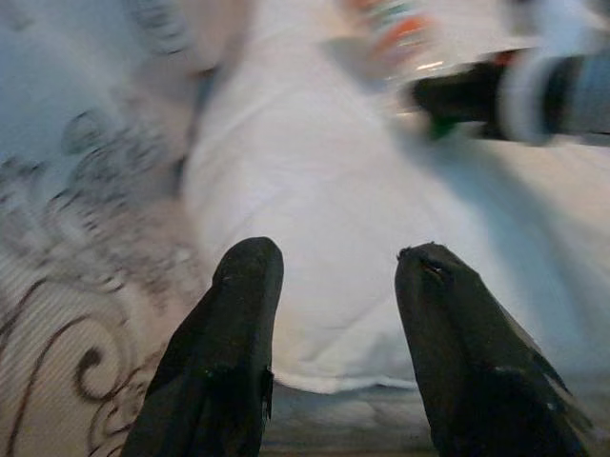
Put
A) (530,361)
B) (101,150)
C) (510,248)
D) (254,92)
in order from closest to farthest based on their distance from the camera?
1. (530,361)
2. (101,150)
3. (510,248)
4. (254,92)

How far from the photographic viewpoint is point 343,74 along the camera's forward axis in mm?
367

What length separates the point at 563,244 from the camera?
0.936 ft

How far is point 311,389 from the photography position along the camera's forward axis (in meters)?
0.25

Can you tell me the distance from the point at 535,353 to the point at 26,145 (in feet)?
0.56

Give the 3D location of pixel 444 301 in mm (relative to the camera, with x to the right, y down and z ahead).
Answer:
(26, 13, 74)

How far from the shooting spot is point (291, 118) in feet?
1.09

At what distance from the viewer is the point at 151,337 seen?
160 millimetres

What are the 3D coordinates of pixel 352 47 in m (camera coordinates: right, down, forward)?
(0.047, -0.185, 0.392)

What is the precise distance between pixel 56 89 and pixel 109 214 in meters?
0.06

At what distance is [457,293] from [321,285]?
188mm

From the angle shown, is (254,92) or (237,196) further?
(254,92)

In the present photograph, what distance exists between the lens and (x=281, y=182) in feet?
0.97

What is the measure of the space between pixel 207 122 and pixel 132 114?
0.13 meters

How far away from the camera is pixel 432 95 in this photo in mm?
288

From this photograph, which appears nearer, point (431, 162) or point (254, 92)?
point (431, 162)

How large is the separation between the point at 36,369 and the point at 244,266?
73mm

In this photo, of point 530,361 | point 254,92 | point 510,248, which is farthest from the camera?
point 254,92

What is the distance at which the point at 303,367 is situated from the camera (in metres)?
0.24

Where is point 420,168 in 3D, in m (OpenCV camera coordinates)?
(0.090, -0.050, 0.308)

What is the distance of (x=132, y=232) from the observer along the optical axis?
21.2 centimetres

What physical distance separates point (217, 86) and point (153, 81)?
0.373ft

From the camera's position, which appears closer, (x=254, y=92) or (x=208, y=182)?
(x=208, y=182)
